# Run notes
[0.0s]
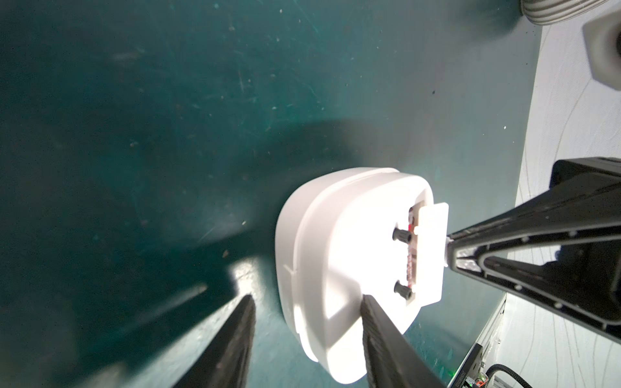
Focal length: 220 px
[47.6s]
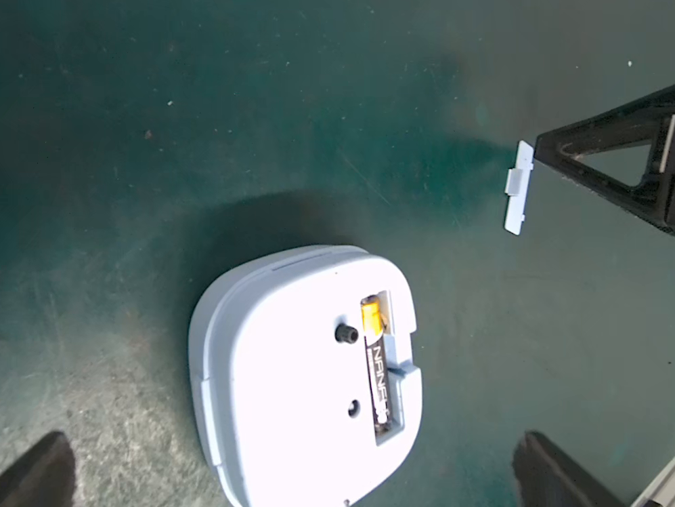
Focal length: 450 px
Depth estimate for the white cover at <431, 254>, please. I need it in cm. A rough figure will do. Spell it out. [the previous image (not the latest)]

twelve centimetres

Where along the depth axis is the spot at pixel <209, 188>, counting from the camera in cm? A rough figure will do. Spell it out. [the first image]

eight centimetres

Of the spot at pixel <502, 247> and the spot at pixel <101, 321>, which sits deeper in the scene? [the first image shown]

the spot at pixel <502, 247>

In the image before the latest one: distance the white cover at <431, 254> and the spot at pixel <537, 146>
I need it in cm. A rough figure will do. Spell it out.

fifty-four centimetres

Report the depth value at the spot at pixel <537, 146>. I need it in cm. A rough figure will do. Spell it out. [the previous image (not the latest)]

forty-five centimetres

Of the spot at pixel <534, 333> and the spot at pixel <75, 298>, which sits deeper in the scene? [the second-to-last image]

the spot at pixel <534, 333>

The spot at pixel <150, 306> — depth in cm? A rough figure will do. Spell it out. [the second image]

sixteen centimetres

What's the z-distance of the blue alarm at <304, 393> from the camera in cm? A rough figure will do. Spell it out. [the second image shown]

sixteen centimetres

